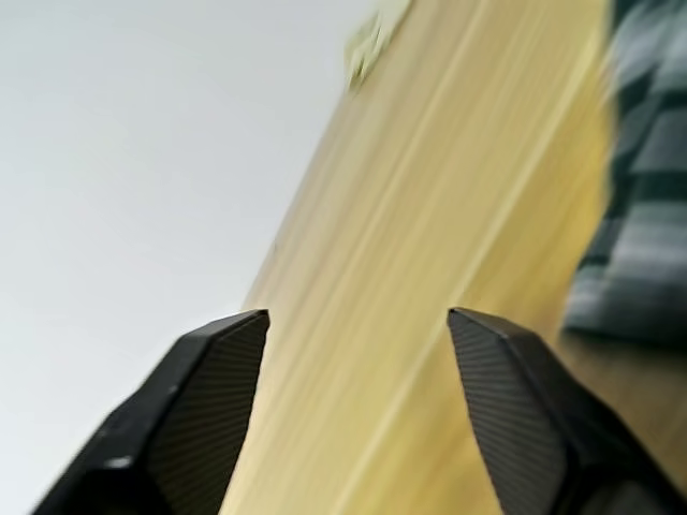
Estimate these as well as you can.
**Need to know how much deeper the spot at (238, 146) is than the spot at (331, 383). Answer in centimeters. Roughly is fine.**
By about 27 centimetres.

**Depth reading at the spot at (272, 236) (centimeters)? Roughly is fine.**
Its depth is about 55 centimetres.

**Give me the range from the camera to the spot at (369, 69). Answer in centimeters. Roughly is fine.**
45 centimetres.

